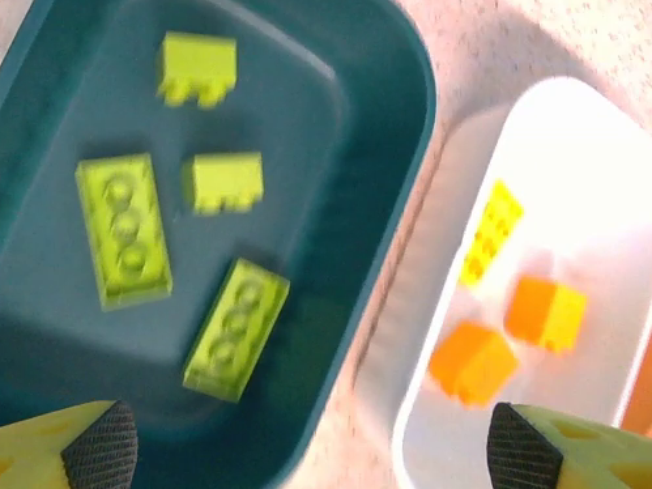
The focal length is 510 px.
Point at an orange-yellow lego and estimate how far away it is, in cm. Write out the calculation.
Location: (474, 361)
Endpoints: (447, 392), (500, 333)
Span in pixels = √((500 − 447)² + (392 − 333)²) = 79 px
Real span ≈ 4.8 cm
Distance from the camera = focal length × real span / span in pixels = 510 × 4.8 / 79 = 31.0 cm
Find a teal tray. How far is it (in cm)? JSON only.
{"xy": [0, 335], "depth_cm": 22.6}
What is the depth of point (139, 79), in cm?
24.3
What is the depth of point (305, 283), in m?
0.270
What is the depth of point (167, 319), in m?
0.256
